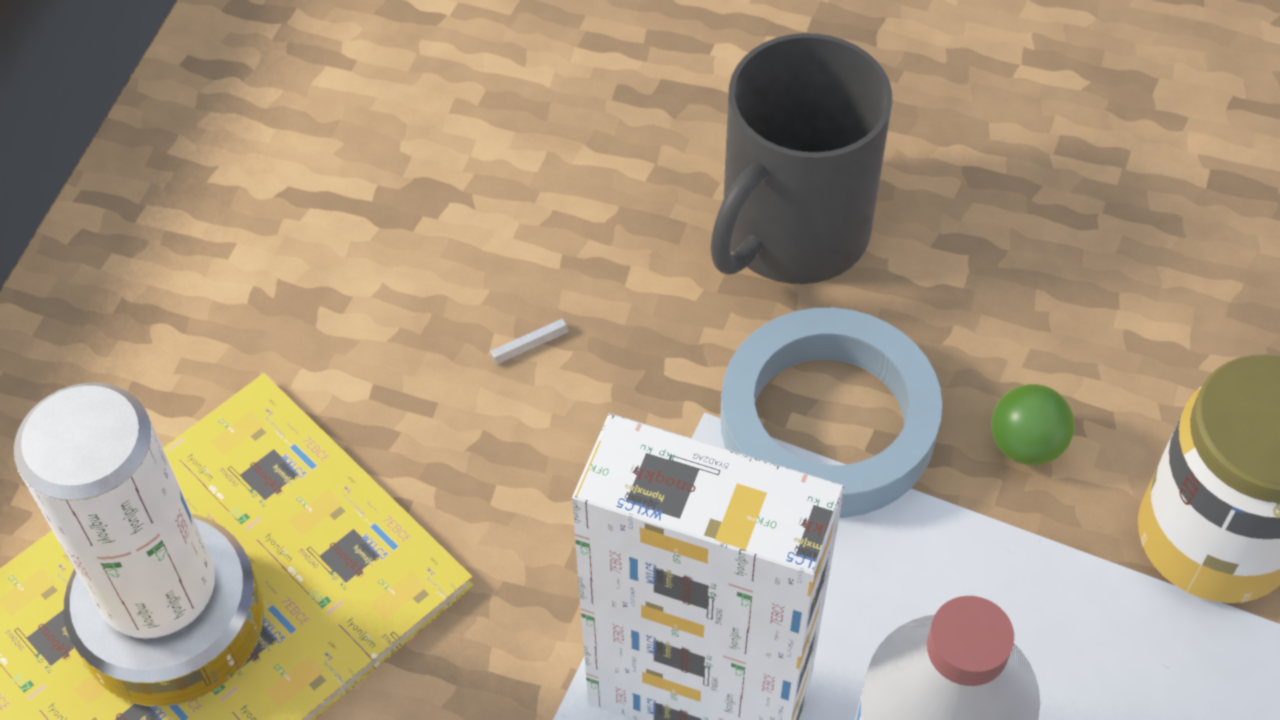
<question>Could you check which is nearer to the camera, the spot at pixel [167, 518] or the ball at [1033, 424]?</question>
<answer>spot at pixel [167, 518]</answer>
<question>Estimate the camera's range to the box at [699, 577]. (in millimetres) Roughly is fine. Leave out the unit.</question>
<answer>703</answer>
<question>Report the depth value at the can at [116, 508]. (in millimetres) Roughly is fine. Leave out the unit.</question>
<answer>724</answer>
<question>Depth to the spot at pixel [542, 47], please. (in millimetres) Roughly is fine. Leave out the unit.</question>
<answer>1072</answer>
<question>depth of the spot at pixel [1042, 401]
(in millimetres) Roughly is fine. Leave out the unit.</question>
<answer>891</answer>
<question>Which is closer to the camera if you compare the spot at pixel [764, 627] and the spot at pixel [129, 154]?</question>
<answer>spot at pixel [764, 627]</answer>
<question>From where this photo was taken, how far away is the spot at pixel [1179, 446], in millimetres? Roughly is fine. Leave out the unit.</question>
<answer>819</answer>
